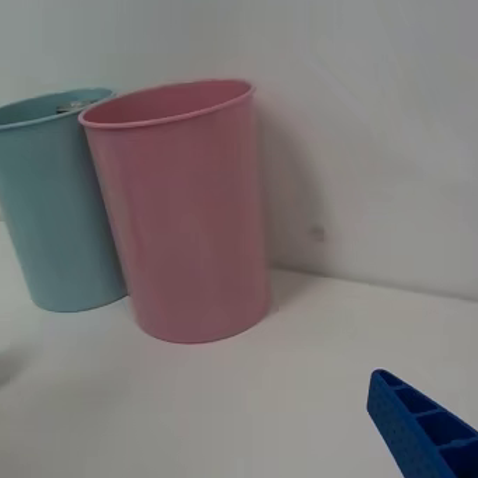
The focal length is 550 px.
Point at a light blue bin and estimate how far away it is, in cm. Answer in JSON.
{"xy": [44, 178], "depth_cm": 56.0}
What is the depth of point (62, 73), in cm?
72.3
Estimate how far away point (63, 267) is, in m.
0.606
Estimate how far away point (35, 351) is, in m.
0.575
